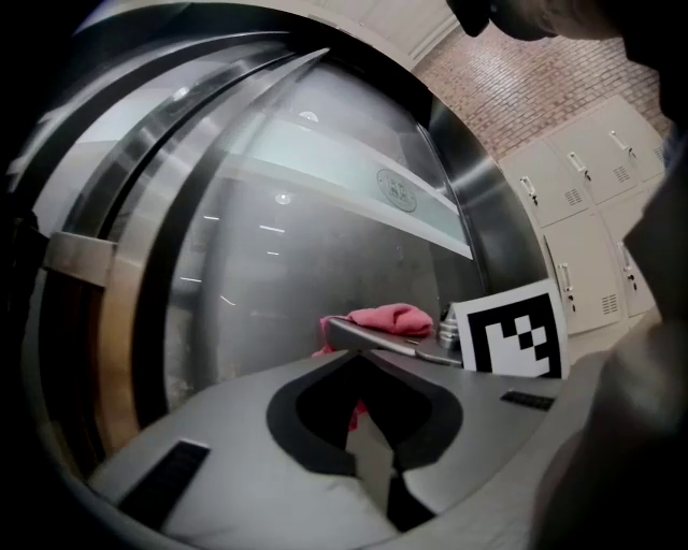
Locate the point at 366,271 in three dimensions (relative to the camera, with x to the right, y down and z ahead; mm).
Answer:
(26, -2, 243)

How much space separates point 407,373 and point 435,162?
81.5 centimetres

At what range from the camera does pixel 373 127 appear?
39.7cm

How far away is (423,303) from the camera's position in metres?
0.288

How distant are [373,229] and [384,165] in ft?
0.679

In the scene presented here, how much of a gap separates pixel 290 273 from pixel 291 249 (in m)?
0.030

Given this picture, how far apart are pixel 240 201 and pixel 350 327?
0.642 feet

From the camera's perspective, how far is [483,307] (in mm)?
70

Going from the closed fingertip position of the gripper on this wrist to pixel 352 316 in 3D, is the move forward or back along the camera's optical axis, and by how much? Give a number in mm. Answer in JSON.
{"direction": "forward", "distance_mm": 44}

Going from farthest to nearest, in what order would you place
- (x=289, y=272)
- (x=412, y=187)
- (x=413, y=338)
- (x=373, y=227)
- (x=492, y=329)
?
(x=412, y=187) > (x=373, y=227) > (x=289, y=272) > (x=413, y=338) > (x=492, y=329)

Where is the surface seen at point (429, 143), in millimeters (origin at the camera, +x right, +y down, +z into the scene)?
(403, -652, 636)

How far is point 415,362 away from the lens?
0.085 m

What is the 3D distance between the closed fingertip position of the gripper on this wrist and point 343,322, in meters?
0.043

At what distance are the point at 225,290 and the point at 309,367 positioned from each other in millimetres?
137

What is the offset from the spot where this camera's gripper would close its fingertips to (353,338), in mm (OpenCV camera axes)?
(-5, 3, 21)

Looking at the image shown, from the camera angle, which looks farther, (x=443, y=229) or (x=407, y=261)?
(x=443, y=229)

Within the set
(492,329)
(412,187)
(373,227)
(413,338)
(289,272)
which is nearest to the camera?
(492,329)

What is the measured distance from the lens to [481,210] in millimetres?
519

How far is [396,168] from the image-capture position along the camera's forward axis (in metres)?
0.375

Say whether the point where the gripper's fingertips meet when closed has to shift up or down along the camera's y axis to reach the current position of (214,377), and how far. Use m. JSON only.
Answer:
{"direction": "down", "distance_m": 0.060}

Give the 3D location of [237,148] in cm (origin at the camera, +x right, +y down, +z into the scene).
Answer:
(-16.0, -17.8, 17.0)

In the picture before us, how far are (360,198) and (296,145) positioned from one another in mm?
149

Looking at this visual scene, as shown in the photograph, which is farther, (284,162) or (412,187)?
(412,187)

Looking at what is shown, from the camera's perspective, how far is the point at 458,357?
7.8cm

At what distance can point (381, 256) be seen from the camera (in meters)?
0.265

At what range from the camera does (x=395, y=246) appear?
0.940ft
